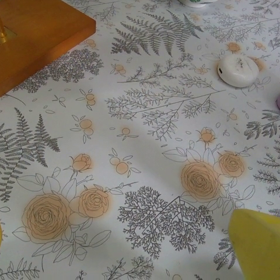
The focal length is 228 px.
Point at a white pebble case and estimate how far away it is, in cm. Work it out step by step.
Location: (237, 70)
Edges: (219, 61), (256, 79)
Span in pixels = sqrt((256 - 219)^2 + (79 - 61)^2) = 41 px
Actual span: about 4.9 cm
Distance from the camera = focal length * actual span / span in pixels = 228 * 4.9 / 41 = 27.2 cm
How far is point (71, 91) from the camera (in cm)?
26.2
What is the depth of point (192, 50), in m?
0.320
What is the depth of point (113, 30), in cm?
32.6
